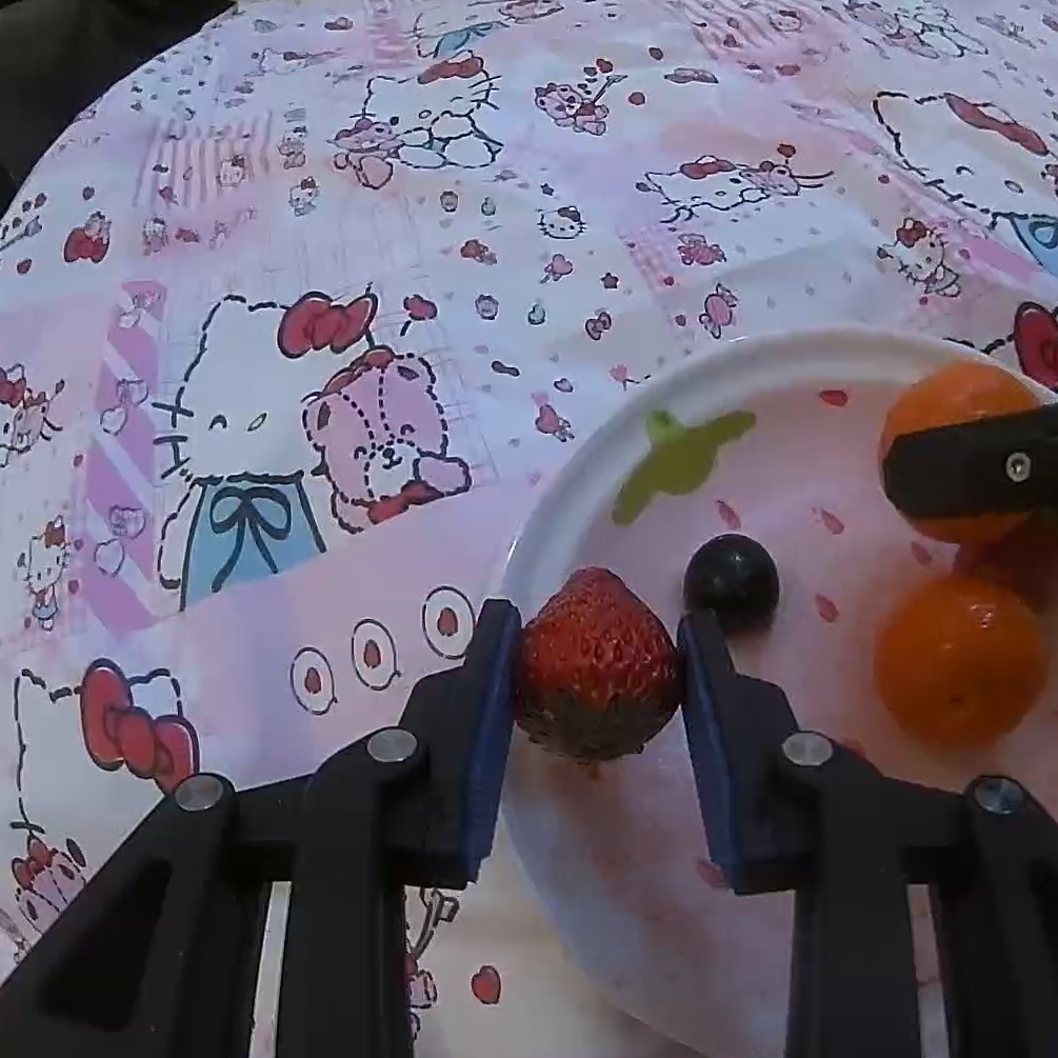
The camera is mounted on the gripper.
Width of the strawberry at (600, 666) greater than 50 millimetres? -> No
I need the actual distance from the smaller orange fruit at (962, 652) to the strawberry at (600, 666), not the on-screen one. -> ~81 millimetres
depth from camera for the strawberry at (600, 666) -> ~105 millimetres
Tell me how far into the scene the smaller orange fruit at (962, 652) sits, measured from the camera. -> ~121 millimetres
